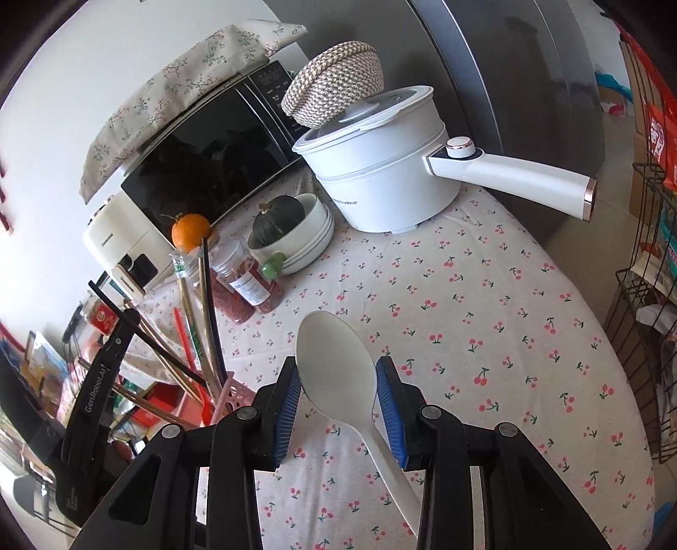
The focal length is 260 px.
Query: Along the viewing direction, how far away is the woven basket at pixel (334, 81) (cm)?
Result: Around 25 centimetres
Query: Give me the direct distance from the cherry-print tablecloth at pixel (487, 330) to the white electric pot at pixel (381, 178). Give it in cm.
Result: Around 22 centimetres
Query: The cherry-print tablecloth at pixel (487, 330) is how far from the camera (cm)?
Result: Around 23 centimetres
